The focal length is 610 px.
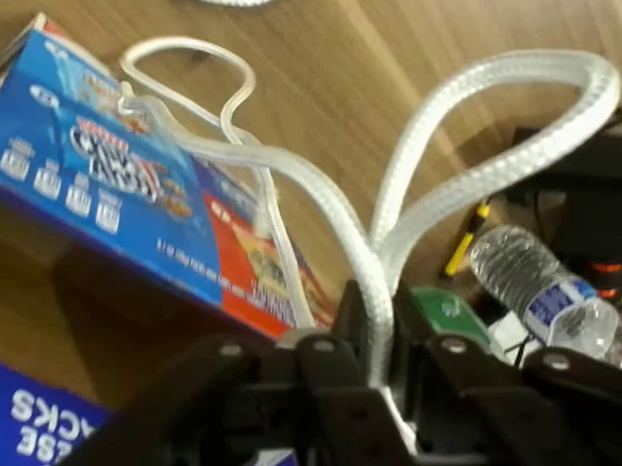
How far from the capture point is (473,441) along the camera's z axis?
0.358ft

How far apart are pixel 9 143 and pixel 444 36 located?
0.348 m

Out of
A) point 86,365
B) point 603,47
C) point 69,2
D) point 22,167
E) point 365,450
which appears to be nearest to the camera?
point 365,450

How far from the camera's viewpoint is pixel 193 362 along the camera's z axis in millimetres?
118

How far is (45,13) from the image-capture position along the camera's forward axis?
39.6 cm

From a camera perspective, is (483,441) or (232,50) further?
(232,50)

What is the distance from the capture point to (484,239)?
0.579 m

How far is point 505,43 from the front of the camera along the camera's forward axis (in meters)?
0.495

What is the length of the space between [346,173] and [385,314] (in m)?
0.375

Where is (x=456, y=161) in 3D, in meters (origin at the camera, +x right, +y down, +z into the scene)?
(0.124, -0.061, 0.539)

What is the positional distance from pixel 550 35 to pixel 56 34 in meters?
0.372

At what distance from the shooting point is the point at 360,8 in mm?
451

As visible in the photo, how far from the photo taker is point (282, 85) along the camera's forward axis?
0.465 meters

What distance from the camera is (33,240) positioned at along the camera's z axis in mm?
486

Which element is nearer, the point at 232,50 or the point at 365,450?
the point at 365,450

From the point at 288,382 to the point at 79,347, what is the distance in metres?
0.421

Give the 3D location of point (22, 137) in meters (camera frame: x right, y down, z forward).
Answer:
(-0.121, -0.040, 0.247)

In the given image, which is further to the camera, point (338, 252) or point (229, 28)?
point (338, 252)

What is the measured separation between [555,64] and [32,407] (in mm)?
390

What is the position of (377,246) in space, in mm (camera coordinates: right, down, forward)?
(17, 4, 160)

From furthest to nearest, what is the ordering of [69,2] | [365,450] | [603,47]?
[603,47], [69,2], [365,450]

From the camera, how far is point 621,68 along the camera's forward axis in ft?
1.753

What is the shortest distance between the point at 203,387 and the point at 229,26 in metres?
0.369
